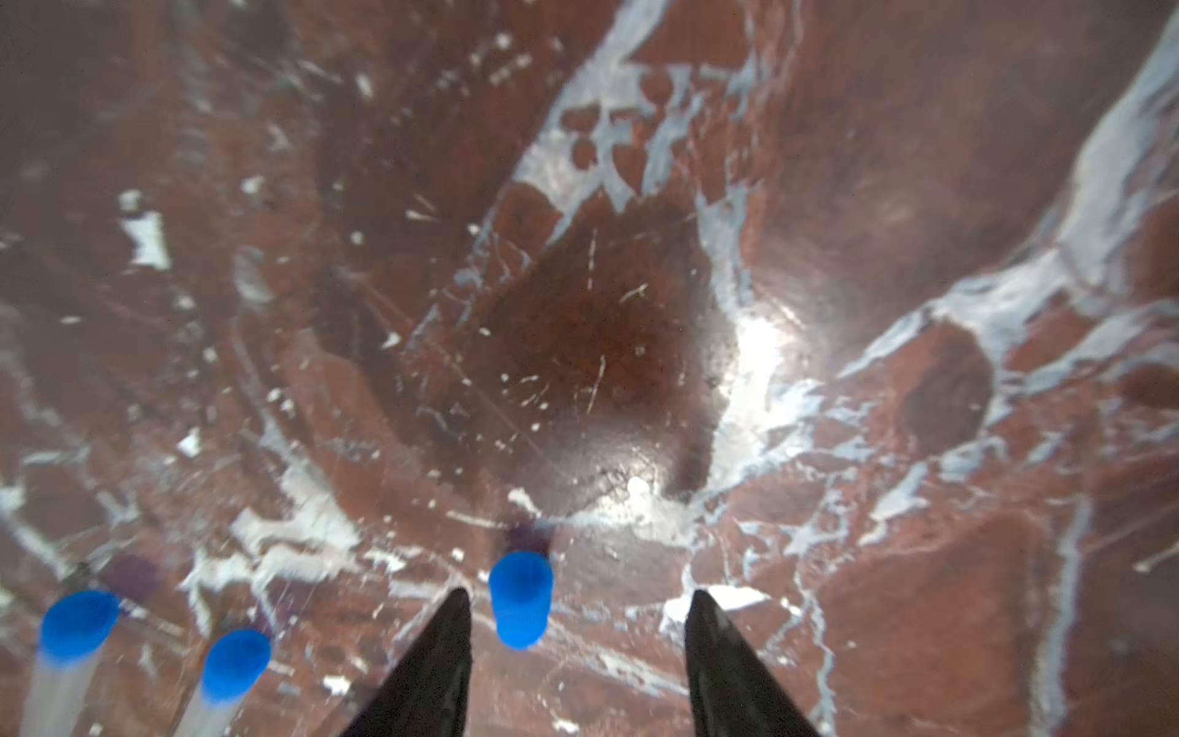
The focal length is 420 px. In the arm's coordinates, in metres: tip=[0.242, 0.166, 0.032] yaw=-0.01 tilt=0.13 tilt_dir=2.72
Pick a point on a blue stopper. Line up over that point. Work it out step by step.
Blue stopper: pixel (522, 574)
Spot straight below the gripper: (586, 544)
Gap right in the picture ≈ -0.017 m
Gap up in the picture ≈ -0.004 m
Picture right, in the arm's axes = (cos(yaw), sin(yaw)) = (cos(-0.01), sin(-0.01)) = (1.000, -0.010)
Picture up, in the arm's axes = (-sin(yaw), cos(yaw)) = (0.010, 1.000)
Move = gap right · picture right + gap up · picture up = -0.017 · (1.000, -0.010) + (-0.004) · (0.010, 1.000) = (-0.017, -0.004) m
New position = tip + move = (0.242, 0.166) + (-0.017, -0.004) = (0.225, 0.162) m
Distance to move = √((-0.017)² + (-0.004)²) = 0.017 m
Lined up already (within 0.02 m)? 0.017 < 0.02, so yes
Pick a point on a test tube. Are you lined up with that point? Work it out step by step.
Test tube: pixel (235, 664)
Spot straight below the gripper: (586, 544)
Gap right in the picture ≈ -0.110 m
Gap up in the picture ≈ -0.047 m
Picture right, in the arm's axes = (cos(yaw), sin(yaw)) = (cos(-0.01), sin(-0.01)) = (1.000, -0.010)
Picture up, in the arm's axes = (-sin(yaw), cos(yaw)) = (0.010, 1.000)
Move = gap right · picture right + gap up · picture up = -0.110 · (1.000, -0.010) + (-0.047) · (0.010, 1.000) = (-0.110, -0.046) m
New position = tip + move = (0.242, 0.166) + (-0.110, -0.046) = (0.132, 0.120) m
Distance to move = √((-0.110)² + (-0.046)²) = 0.119 m
Lined up (within 0.02 m)? 0.119 ≥ 0.02, so no
